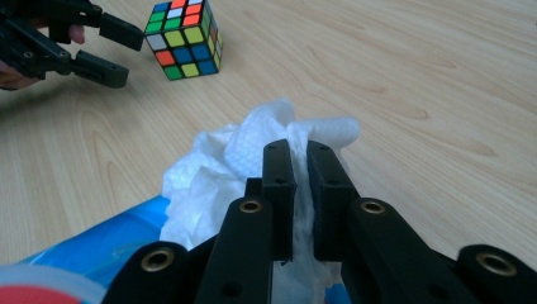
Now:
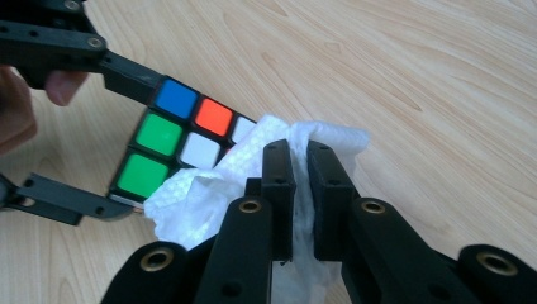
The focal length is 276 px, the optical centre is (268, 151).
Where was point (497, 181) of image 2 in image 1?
[417, 60]
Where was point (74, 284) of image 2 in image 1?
[117, 163]
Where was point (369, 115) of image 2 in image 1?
[326, 36]
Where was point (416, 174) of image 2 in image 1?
[361, 64]
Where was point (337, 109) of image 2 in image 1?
[303, 36]
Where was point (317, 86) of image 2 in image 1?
[287, 25]
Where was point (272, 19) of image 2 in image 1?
out of view
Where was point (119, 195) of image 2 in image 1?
moved
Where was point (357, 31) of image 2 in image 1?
out of view
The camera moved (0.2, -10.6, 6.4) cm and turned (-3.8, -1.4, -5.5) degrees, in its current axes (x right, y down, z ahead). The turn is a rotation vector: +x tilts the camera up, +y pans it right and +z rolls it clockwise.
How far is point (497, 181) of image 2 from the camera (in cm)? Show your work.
Match in image 1: (417, 60)
Lens distortion: small
Without the rotation = (417, 60) rotated by (3.8, 1.4, 5.5) degrees = (439, 54)
Shift in y = 54 − 181 = -127 px
Pixels from centre = 54 − 151 = -97 px
Depth = (focal length × move down − pixels from centre × move ahead) ÷ shift = (276 × (-10.6) − (-97) × 6.4) ÷ (-127) = (-2925.6 − (-620.8)) ÷ (-127) = -2304.8 ÷ (-127) = 18.1 cm
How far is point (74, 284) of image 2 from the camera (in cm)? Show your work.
Match in image 1: (117, 163)
Lens distortion: small
Without the rotation = (117, 163) rotated by (3.8, 1.4, 5.5) degrees = (126, 131)
Shift in y = 131 − 284 = -153 px
Pixels from centre = 131 − 151 = -20 px
Depth = (focal length × move down − pixels from centre × move ahead) ÷ shift = (276 × (-10.6) − (-20) × 6.4) ÷ (-153) = (-2925.6 − (-128)) ÷ (-153) = -2797.6 ÷ (-153) = 18.3 cm
